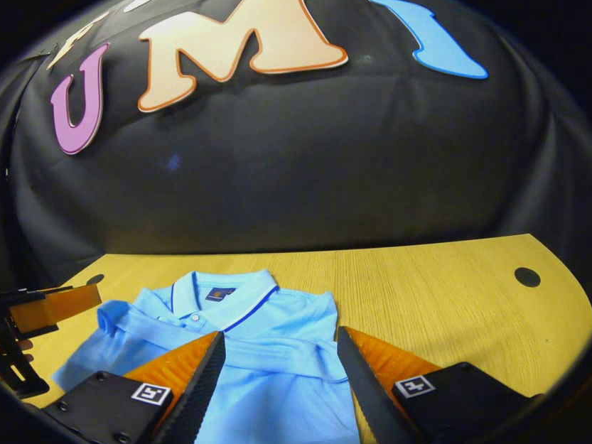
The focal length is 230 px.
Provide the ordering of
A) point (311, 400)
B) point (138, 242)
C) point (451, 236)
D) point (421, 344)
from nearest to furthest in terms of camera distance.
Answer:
point (311, 400)
point (421, 344)
point (451, 236)
point (138, 242)

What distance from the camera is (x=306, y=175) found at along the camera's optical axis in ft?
1.15

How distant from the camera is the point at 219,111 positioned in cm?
31.0

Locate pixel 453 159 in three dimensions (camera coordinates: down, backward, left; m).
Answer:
(-0.125, -0.307, -0.269)

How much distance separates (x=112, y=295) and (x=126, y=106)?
0.42 m

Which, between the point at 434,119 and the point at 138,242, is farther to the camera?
the point at 138,242

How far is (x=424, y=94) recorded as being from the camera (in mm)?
267

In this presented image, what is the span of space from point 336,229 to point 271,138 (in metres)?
0.20

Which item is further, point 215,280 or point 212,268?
point 212,268

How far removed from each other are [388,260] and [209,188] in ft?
1.08

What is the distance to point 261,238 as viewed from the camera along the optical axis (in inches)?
16.13

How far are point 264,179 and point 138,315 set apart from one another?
310mm

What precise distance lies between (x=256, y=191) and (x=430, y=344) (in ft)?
1.14

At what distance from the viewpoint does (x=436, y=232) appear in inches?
14.54

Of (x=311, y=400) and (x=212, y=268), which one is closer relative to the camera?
(x=311, y=400)

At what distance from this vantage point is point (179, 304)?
27.9 cm

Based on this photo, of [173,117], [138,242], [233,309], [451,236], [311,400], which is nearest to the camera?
[311,400]

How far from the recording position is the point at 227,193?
1.222 feet

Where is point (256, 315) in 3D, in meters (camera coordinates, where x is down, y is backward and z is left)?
(0.133, -0.263, 0.048)

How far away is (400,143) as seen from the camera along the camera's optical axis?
1.018ft

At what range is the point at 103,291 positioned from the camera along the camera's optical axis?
0.32 m

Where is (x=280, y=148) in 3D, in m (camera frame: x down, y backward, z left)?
(-0.128, -0.334, 0.022)

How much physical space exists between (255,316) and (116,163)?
0.42 metres
